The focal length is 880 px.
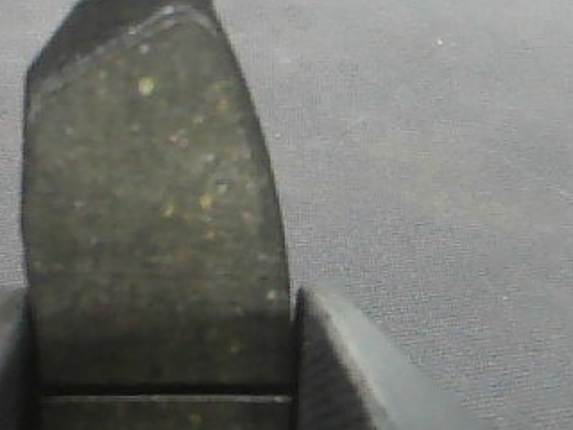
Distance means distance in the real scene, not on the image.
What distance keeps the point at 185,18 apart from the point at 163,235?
31 millimetres

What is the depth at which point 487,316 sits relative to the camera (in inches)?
18.29

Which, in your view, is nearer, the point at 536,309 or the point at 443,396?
the point at 443,396

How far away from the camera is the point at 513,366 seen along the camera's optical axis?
0.45 metres

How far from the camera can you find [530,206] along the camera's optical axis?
1.736 ft

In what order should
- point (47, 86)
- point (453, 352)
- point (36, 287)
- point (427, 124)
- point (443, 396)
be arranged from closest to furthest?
point (443, 396) → point (47, 86) → point (36, 287) → point (453, 352) → point (427, 124)

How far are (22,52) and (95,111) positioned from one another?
0.45 meters

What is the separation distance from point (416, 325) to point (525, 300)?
2.57 inches

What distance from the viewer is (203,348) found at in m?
0.13

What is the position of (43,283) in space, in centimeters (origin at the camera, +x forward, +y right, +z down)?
(12.4, -3.4, 1.0)

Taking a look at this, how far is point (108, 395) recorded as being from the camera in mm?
122

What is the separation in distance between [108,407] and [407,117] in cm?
46.2

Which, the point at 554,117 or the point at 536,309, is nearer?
the point at 536,309

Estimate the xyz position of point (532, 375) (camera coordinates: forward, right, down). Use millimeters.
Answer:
(446, 113, 74)

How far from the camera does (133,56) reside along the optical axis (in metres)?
0.12

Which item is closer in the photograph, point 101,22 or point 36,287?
point 101,22

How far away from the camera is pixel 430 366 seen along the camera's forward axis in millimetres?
435

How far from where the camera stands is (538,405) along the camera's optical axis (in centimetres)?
43.5

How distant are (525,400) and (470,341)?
0.04 meters

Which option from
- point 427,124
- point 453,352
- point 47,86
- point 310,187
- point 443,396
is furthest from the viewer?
point 427,124

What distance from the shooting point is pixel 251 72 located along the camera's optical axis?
0.56 metres

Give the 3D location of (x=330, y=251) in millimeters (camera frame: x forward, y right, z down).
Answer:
(470, 22, 19)
